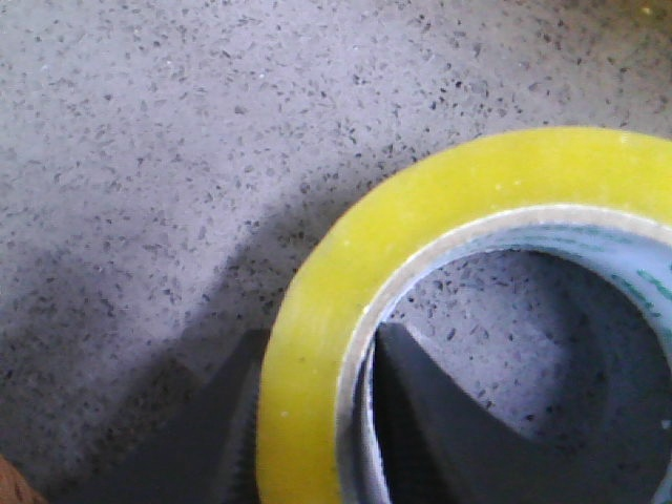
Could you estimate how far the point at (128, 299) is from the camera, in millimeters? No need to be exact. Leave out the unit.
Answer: 139
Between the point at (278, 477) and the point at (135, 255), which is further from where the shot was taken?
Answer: point at (135, 255)
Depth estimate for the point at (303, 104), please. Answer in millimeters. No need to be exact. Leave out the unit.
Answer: 141
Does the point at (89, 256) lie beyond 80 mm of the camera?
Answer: Yep
